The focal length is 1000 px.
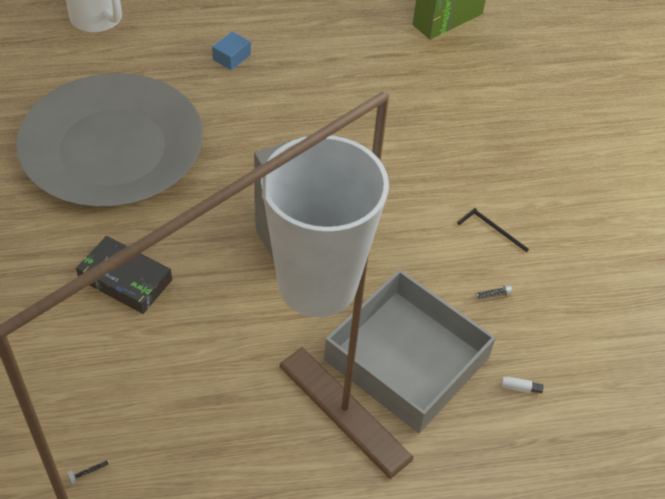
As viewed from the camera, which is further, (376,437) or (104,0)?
(104,0)

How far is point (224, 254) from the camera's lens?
3.584ft

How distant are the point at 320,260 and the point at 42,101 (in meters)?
0.672

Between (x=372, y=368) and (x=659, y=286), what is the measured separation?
33.8cm

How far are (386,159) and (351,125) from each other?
6.9 cm

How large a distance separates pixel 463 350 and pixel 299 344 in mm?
168

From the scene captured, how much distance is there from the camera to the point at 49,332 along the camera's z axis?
102.0 centimetres

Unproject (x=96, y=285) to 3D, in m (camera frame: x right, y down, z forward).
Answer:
(-0.247, 0.038, 1.049)

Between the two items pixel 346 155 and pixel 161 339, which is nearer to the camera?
pixel 346 155

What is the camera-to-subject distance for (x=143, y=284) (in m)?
1.035

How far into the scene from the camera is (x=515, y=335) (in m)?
1.047

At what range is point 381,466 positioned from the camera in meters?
0.938

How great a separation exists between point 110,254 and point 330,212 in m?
0.426

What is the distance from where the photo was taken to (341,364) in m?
0.997

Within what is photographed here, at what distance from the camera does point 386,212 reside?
1.140 meters

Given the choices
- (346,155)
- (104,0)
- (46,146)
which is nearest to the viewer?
(346,155)

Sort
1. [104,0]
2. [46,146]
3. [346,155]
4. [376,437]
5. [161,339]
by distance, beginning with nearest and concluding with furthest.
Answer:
[346,155]
[376,437]
[161,339]
[46,146]
[104,0]

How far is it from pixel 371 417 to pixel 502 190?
0.347 metres

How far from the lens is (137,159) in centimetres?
116.5

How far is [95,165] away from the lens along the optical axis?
3.790 feet

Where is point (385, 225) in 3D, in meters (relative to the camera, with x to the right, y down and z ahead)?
(0.059, -0.027, 1.128)

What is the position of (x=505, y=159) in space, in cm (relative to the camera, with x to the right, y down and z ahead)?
(20.7, -10.8, 120.1)

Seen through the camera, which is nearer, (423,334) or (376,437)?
(376,437)
